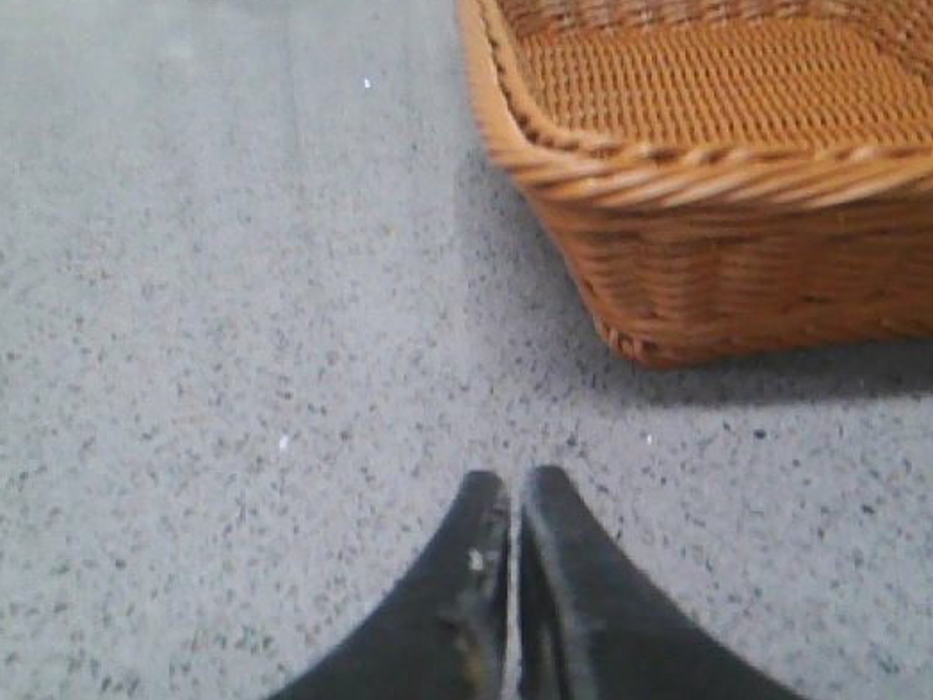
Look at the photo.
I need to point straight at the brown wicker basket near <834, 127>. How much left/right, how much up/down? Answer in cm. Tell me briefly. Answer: The offset is 12.9 centimeters to the right and 2.4 centimeters up.
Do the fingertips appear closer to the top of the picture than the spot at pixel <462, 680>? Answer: Yes.
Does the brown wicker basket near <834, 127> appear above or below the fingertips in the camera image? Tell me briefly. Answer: The brown wicker basket near <834, 127> appears above the fingertips in the camera image.
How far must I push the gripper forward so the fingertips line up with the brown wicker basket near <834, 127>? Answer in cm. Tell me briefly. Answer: Roughly 24.6 centimeters ahead of the tips.
